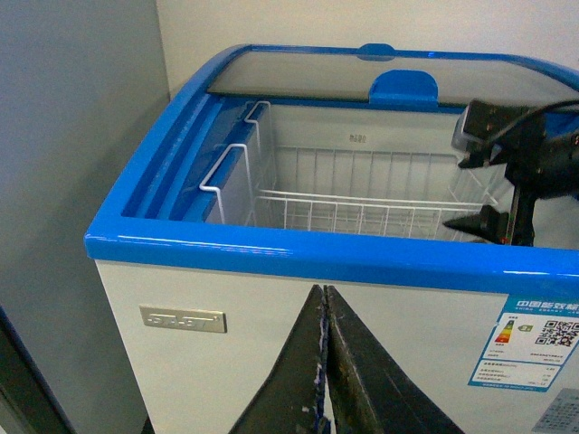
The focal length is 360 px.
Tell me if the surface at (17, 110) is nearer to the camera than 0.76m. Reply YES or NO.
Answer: YES
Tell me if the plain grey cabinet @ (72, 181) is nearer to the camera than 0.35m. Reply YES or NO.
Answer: NO
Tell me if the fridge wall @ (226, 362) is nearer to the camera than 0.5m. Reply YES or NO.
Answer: YES
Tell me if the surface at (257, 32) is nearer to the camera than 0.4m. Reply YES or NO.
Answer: NO
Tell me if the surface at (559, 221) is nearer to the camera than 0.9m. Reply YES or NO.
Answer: YES
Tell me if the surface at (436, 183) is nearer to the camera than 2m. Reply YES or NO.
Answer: YES
